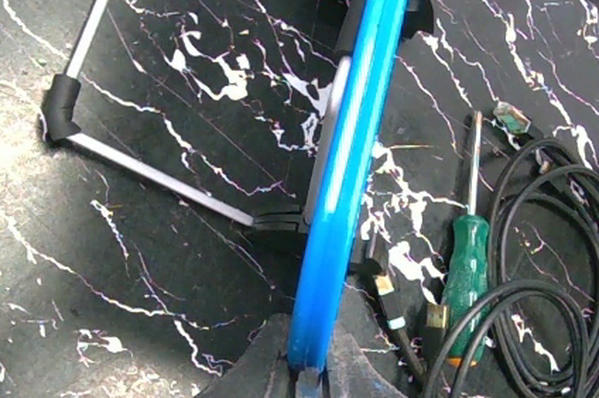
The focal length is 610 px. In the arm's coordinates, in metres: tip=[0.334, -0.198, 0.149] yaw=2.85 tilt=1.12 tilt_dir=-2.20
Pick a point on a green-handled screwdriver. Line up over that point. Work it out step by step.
Green-handled screwdriver: at (465, 264)
Where the gripper would land: (131, 331)
Offset right in the image ≈ 0.185 m
Offset up in the image ≈ 0.040 m
Image right, in the arm's axes = (cos(yaw), sin(yaw)) = (cos(2.85), sin(2.85)) = (-0.958, 0.287)
Image up, in the arm's axes = (-sin(yaw), cos(yaw)) = (-0.287, -0.958)
Move = offset right × image right + offset up × image up = 0.185 × (-0.958, 0.287) + 0.040 × (-0.287, -0.958) = (-0.189, 0.015) m
Goal = tip + move = (0.334, -0.198) + (-0.189, 0.015) = (0.145, -0.183) m
Distance to move = √((-0.189)² + 0.015²) = 0.190 m
Lined up before moving (within 0.02 m)? 0.190 ≥ 0.02, so no
